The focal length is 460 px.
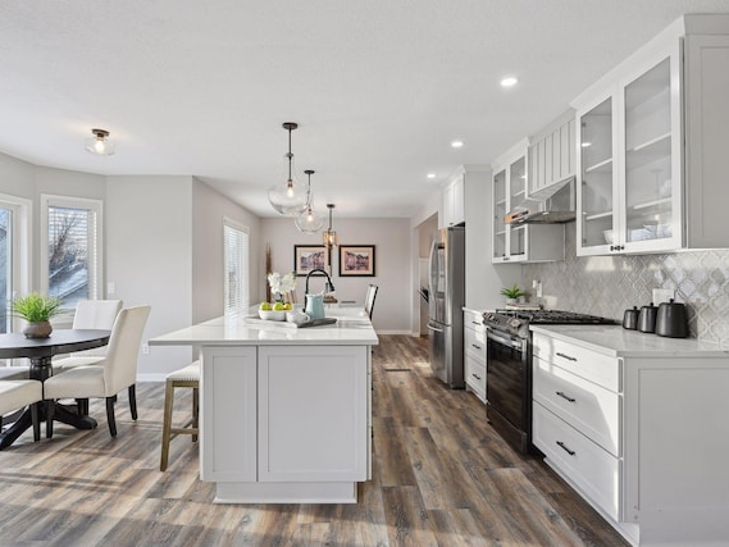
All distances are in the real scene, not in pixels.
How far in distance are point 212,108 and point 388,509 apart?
2.75 m

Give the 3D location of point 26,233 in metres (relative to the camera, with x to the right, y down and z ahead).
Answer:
(-3.45, -0.41, 4.67)

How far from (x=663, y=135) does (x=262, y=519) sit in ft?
8.99

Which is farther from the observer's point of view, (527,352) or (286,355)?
(527,352)

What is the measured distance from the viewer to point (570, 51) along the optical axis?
240cm

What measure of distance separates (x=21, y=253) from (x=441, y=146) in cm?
431

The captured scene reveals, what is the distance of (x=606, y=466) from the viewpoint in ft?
7.31

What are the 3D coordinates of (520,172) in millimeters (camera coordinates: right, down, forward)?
(1411, -915, 4218)

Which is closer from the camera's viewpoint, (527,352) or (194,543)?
(194,543)

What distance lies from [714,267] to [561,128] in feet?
4.89

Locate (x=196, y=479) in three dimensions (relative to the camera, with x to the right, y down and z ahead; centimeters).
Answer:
(-101, 124, 277)

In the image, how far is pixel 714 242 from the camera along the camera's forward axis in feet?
6.93

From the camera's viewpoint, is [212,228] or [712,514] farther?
[212,228]

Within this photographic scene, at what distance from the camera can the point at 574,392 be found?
8.28 ft

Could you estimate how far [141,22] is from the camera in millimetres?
2089

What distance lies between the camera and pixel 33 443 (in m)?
3.32

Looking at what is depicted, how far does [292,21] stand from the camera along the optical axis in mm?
2100

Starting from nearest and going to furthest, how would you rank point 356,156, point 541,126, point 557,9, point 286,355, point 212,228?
point 557,9 < point 286,355 < point 541,126 < point 356,156 < point 212,228

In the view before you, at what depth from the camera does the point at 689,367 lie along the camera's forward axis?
2.12 metres

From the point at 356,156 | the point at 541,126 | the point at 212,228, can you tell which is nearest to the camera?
the point at 541,126

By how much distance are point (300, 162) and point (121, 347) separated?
240 cm

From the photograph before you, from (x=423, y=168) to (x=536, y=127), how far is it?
5.21 feet

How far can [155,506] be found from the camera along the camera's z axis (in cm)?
244
